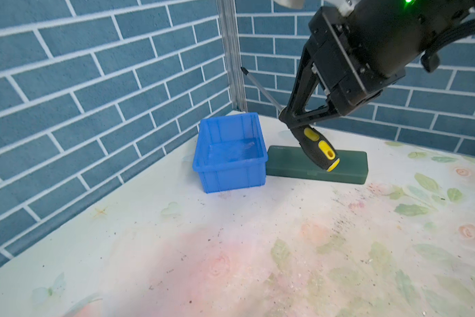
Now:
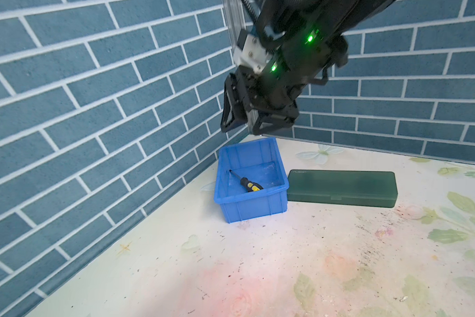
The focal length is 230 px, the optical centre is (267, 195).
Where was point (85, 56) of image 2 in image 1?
[59, 0]
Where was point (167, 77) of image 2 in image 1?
[149, 38]
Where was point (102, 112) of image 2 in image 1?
[78, 66]
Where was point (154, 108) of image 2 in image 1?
[134, 70]
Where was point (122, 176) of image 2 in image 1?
[98, 139]
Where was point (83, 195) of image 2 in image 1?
[56, 154]
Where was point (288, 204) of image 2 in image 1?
[267, 178]
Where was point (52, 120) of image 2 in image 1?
[22, 67]
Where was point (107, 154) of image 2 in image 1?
[83, 112]
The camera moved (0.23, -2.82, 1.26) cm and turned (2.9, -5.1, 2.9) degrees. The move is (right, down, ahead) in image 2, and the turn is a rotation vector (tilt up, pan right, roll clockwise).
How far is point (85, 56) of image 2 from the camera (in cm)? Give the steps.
Same point in image 1: (59, 0)
Lens distortion: small, but non-square pixels can throw off triangulation
Estimated depth ≈ 37.9 cm
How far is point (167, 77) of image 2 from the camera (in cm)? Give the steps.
Same point in image 1: (149, 38)
Lens distortion: small, but non-square pixels can throw off triangulation
Estimated depth ≈ 50.6 cm
